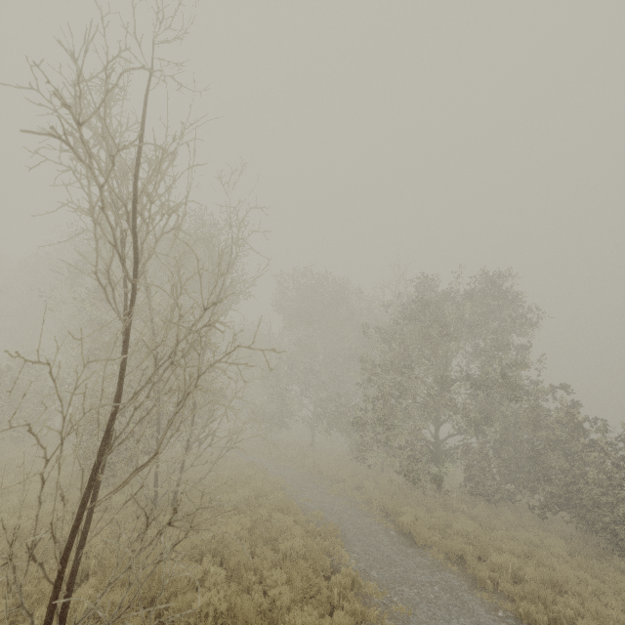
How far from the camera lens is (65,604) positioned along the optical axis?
13.0 ft

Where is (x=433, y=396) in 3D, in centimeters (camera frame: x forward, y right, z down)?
(1507, 582, 407)

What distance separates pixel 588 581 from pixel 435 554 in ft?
13.3

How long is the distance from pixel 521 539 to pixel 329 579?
7826 mm

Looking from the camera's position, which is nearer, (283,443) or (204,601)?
(204,601)

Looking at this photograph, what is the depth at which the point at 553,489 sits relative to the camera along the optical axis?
13336 millimetres

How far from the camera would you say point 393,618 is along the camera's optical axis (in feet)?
21.9

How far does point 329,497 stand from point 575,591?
9245 mm

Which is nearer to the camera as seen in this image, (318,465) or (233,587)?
(233,587)

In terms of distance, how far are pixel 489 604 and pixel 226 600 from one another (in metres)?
6.54

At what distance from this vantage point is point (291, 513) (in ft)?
36.0

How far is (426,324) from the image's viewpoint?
15430 mm

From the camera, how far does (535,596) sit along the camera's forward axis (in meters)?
7.74

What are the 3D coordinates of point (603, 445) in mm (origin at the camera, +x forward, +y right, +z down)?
(13078, 12159, 5579)

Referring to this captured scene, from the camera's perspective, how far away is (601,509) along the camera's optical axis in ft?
39.5

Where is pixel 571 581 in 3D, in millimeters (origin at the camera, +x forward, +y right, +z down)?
(8609, 7143, 7412)

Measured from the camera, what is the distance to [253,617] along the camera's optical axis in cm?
511

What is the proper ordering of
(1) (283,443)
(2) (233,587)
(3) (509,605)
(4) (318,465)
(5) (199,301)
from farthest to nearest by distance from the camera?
1. (1) (283,443)
2. (4) (318,465)
3. (5) (199,301)
4. (3) (509,605)
5. (2) (233,587)

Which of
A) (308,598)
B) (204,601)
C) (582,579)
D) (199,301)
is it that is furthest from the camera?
(199,301)

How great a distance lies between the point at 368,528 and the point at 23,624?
995 centimetres

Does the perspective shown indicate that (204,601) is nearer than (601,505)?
Yes

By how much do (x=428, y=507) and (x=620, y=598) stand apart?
21.5 ft
